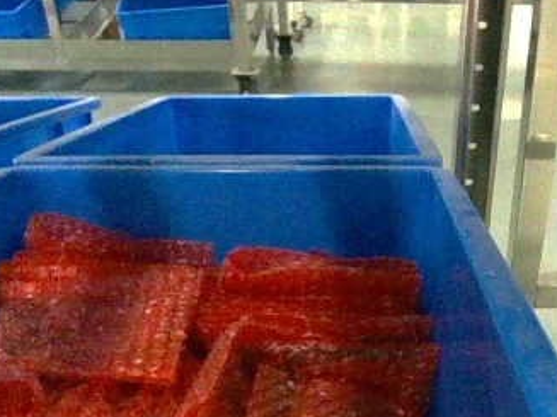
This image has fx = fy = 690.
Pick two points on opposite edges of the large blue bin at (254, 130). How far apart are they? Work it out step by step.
Physical size ≈ 34.1 cm
Opposite edges: (82, 130), (424, 130)
Apparent size = 424 − 82 = 342 px
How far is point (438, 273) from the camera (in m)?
0.43
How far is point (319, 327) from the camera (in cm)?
43.4
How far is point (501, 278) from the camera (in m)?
0.31
